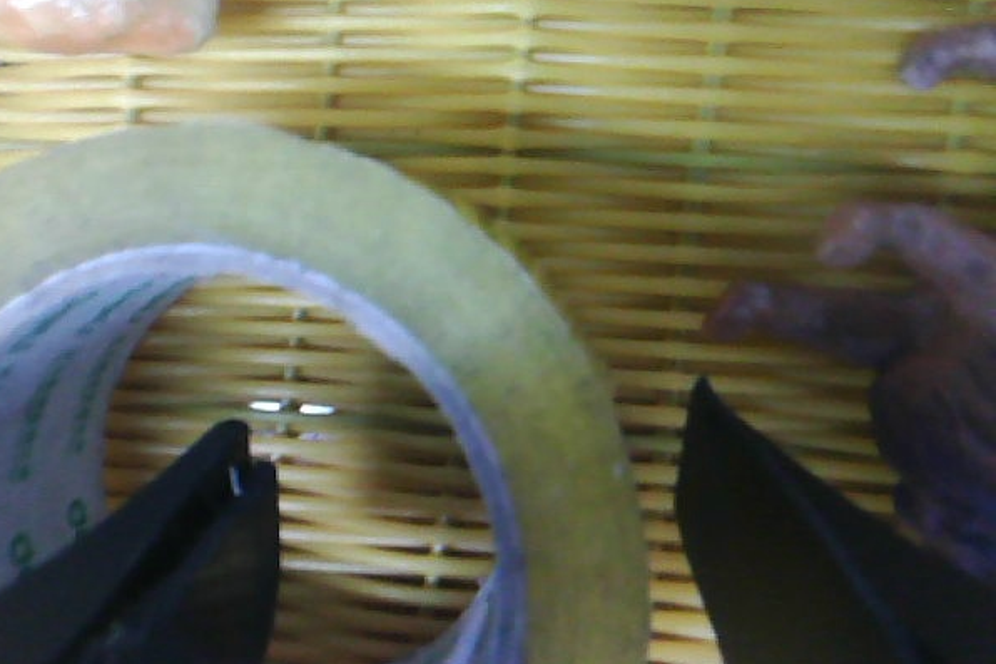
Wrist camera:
Prompt: Should a hand pushing the tape at column 54, row 265 toward the gripper rest on its left side, camera's view?
A) no
B) yes
Response: B)

Prompt: Within the frame, could more equal-width items be lined up side by side to the left of the tape at column 54, row 265 than to its right?
A) yes
B) no
Response: B)

